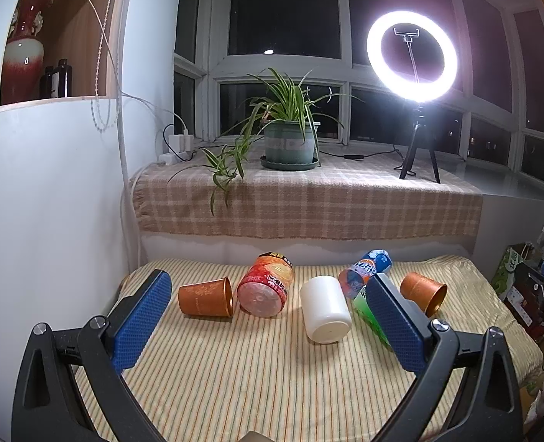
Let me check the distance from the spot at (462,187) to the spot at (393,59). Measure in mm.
About 394 millimeters.
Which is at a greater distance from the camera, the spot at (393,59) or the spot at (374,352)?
The spot at (393,59).
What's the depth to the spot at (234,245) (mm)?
About 541 millimeters.
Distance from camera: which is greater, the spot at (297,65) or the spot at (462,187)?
The spot at (297,65).
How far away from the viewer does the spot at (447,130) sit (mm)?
About 1117 millimeters.
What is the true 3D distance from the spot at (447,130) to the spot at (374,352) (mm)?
About 1482 millimeters.
